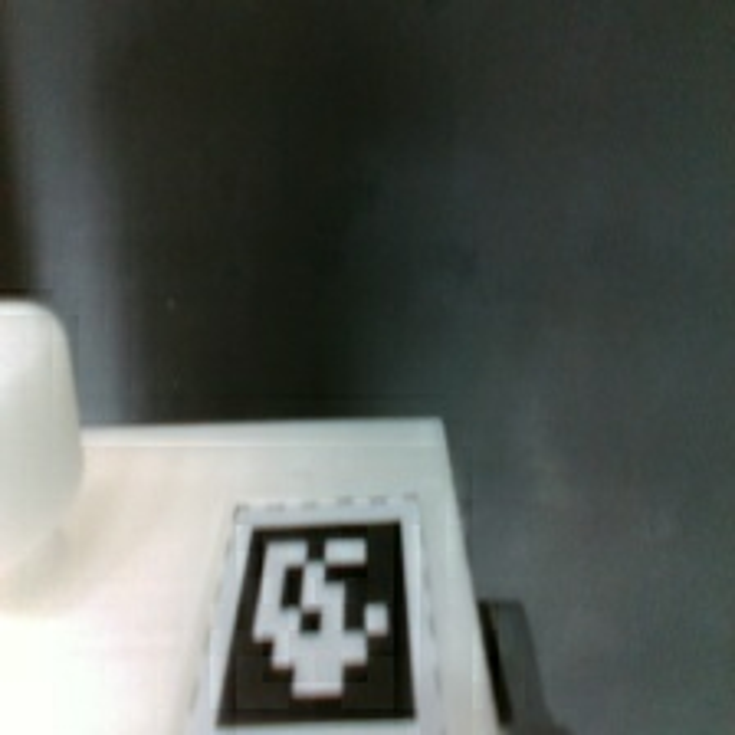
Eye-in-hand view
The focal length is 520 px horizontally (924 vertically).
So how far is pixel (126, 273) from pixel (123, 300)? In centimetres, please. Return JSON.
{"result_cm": 0.4}
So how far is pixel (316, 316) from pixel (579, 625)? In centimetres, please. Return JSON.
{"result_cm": 9.5}
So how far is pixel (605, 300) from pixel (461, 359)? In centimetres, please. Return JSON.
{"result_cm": 3.8}
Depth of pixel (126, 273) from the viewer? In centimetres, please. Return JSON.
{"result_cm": 13.2}
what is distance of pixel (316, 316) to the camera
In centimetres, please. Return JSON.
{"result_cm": 13.5}
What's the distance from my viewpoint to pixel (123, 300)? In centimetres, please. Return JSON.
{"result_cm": 13.4}
